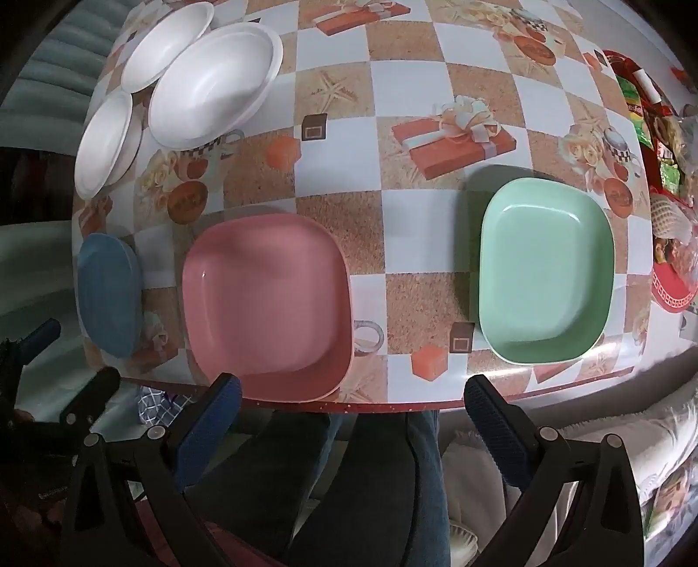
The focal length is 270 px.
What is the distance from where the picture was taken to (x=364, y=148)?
0.22 m

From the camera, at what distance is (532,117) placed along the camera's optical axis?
0.19 metres

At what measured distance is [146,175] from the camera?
0.24 m

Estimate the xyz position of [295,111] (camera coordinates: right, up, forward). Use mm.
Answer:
(-54, 186, 218)

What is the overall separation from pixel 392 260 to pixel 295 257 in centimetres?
8.5

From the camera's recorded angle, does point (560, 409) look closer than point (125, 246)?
No

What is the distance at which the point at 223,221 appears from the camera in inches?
8.56

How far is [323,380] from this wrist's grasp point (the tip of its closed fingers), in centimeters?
12.0

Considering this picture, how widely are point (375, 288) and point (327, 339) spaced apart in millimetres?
62

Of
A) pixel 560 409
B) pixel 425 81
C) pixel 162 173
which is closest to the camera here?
pixel 425 81

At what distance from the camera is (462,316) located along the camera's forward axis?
22.5cm

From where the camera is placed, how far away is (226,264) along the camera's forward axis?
242 millimetres

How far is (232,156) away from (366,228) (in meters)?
0.16

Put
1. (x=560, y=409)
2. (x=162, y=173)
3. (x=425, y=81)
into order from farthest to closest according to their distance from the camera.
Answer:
(x=560, y=409) → (x=162, y=173) → (x=425, y=81)

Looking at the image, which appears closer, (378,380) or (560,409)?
(378,380)

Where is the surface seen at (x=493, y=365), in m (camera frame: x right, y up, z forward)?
(0.135, -0.064, 0.225)

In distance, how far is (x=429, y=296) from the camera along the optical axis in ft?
0.74

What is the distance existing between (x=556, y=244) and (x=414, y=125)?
6.99 inches

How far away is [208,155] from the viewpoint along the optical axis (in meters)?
0.23

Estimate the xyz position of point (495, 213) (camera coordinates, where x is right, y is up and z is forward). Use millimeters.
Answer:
(128, 74, 206)

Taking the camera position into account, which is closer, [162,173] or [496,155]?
[496,155]

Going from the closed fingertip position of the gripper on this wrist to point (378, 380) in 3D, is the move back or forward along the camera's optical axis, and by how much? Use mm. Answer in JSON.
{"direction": "forward", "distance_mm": 110}

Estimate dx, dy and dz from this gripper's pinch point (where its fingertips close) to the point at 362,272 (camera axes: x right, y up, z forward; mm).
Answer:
(10, 58, 101)

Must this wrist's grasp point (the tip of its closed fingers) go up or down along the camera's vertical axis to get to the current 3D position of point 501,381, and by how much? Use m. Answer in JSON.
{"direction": "down", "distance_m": 0.045}

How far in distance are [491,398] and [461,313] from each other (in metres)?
0.15

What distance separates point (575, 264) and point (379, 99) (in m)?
0.26

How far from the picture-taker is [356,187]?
0.730ft
